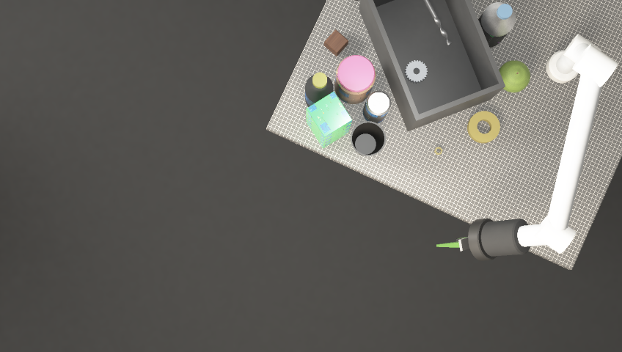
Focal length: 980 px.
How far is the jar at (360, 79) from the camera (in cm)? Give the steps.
Physical span: about 8.3 cm
Edge pixels: (335, 79), (375, 79)
Apparent span = 375 - 335 = 40 px
Distance = focal length * physical span / apparent span = 980 * 8.3 / 40 = 203.4 cm
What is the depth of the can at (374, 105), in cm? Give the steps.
Physical span: about 5.1 cm
Edge pixels: (365, 102), (388, 110)
Apparent span = sqrt((388 - 365)^2 + (110 - 102)^2) = 24 px
Distance = focal length * physical span / apparent span = 980 * 5.1 / 24 = 208.2 cm
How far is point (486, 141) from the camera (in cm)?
217.1
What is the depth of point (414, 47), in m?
2.21
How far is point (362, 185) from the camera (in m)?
2.93
